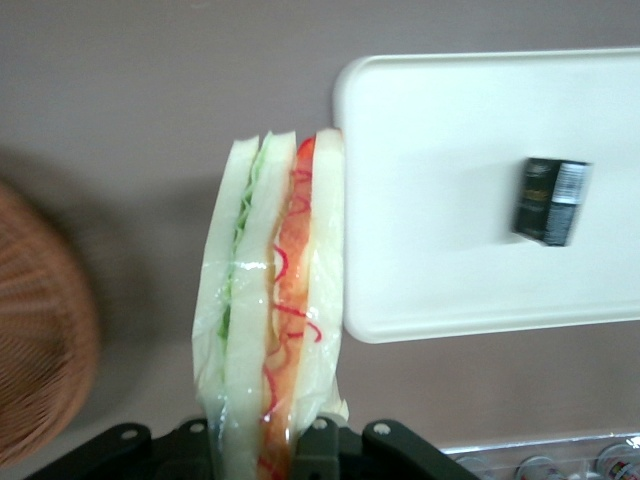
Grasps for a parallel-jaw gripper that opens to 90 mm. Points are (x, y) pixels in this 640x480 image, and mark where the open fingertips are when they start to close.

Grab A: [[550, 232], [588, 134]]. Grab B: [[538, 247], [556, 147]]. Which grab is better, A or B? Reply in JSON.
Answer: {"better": "B", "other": "finger_hits_object"}

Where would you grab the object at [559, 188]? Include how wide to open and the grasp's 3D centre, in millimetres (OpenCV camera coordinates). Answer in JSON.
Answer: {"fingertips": [[530, 247], [557, 148]], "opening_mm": 88, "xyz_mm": [196, -40, 343]}

